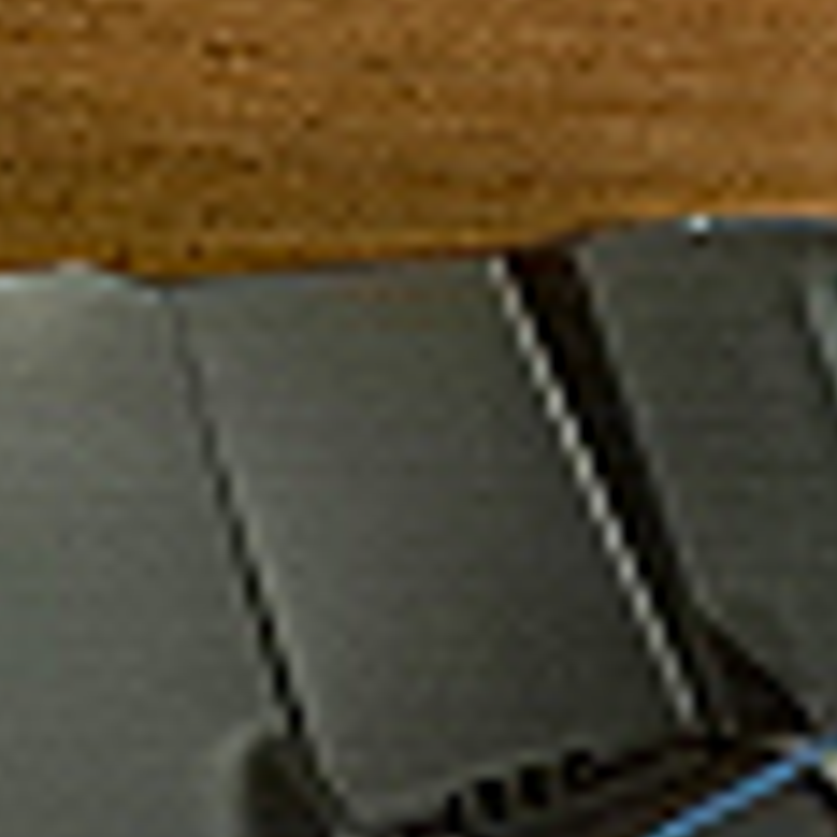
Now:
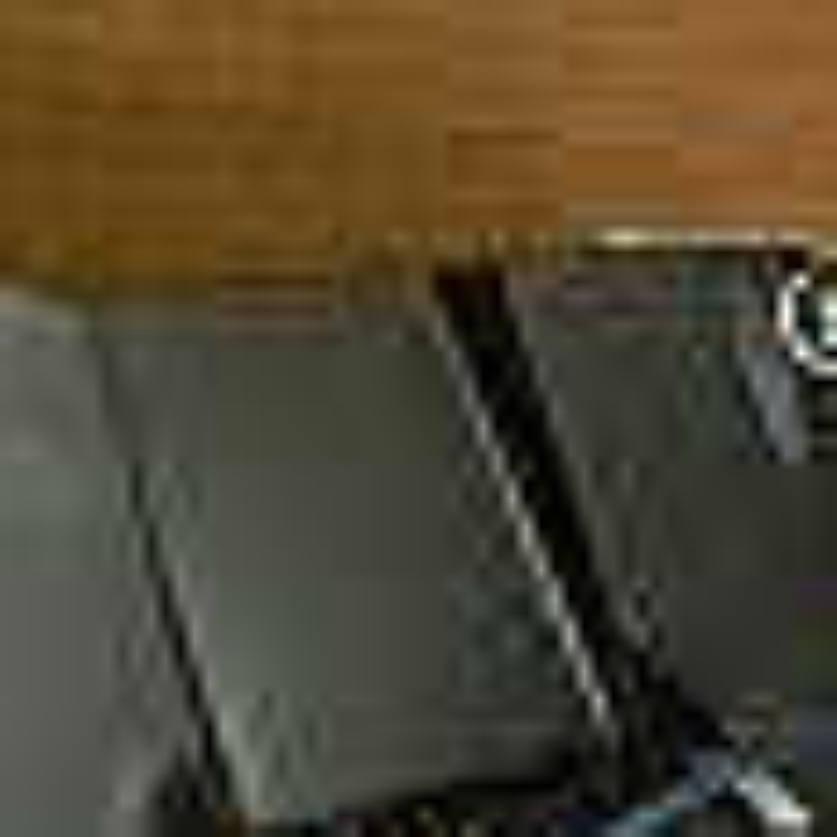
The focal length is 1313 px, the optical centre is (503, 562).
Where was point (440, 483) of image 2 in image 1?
[512, 456]
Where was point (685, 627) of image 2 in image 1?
[763, 607]
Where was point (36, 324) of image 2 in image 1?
[124, 309]
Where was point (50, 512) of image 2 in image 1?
[136, 492]
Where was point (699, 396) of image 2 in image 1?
[775, 376]
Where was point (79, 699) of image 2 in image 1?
[167, 676]
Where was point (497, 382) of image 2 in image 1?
[569, 356]
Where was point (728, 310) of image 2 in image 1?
[803, 289]
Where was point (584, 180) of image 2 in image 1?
[653, 163]
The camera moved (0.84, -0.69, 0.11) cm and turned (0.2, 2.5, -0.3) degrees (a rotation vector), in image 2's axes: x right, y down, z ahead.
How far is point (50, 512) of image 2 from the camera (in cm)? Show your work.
Match in image 1: (136, 492)
Lens distortion: small
With the camera's turn undone = (136, 492) rotated by (-0.2, -2.5, 0.3) degrees = (74, 494)
Parallax in x = 74 - 50 = 24 px
Pixels from centre = 74 - 503 = -429 px
Depth = (focal length * move right - pixels from centre * move ahead) / parallax = (1313 * 0.84 - (-429) * 0.11) / 24 = (1102.92 - (-47.19)) / 24 = 1150.11 / 24 = 47.9 cm
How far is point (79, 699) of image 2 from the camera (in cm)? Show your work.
Match in image 1: (167, 676)
Lens distortion: small
With the camera's turn undone = (167, 676) rotated by (-0.2, -2.5, 0.3) degrees = (104, 680)
Parallax in x = 104 - 79 = 25 px
Pixels from centre = 104 - 503 = -399 px
Depth = (focal length * move right - pixels from centre * move ahead) / parallax = (1313 * 0.84 - (-399) * 0.11) / 25 = (1102.92 - (-43.89)) / 25 = 1146.81 / 25 = 45.9 cm
